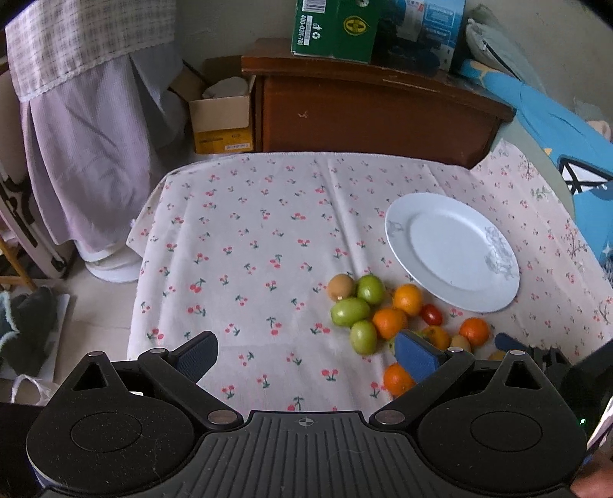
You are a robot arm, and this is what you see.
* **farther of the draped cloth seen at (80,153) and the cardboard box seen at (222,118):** The cardboard box
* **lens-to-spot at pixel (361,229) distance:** 14 inches
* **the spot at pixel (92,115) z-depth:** 14 inches
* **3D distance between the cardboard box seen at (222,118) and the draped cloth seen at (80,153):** 12 inches
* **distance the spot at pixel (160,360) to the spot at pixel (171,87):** 23 inches
